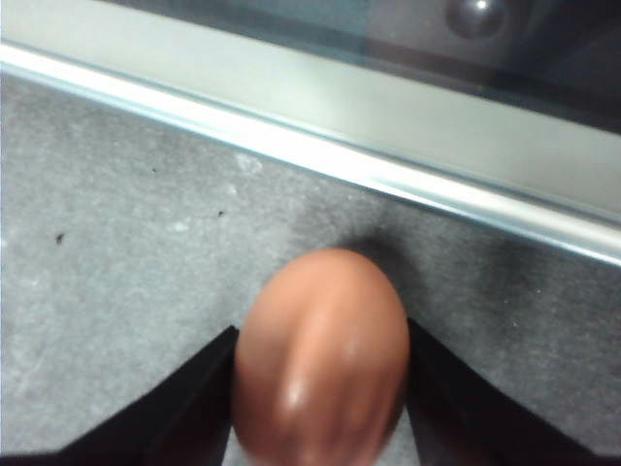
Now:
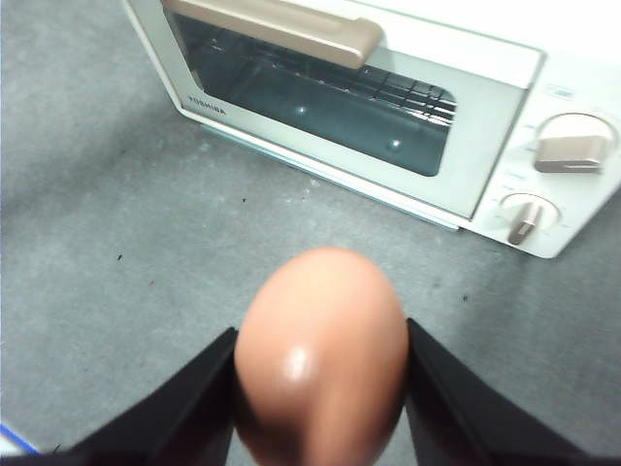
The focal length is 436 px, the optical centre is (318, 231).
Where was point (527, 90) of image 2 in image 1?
out of view
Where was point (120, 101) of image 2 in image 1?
out of view
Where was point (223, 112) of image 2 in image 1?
out of view
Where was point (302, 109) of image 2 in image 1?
out of view
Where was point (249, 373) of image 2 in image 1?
moved
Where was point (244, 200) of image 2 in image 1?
[55, 242]
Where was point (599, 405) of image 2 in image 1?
out of view
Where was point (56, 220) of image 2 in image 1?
out of view
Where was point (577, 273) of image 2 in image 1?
out of view
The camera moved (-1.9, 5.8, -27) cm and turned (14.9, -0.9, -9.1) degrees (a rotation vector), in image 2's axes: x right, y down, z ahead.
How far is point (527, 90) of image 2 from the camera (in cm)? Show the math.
Match in image 1: out of view, so can't triangulate
Depth ~ 22.3 cm
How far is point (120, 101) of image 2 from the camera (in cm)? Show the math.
Match in image 1: out of view, so can't triangulate
Depth ~ 48.8 cm
